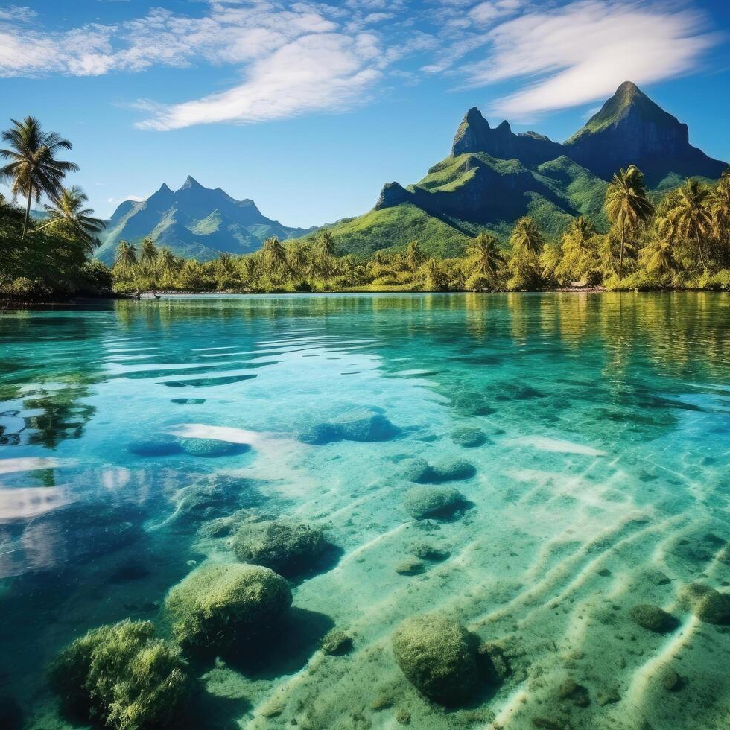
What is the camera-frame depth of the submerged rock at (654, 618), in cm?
371.3
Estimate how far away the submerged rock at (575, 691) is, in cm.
310.0
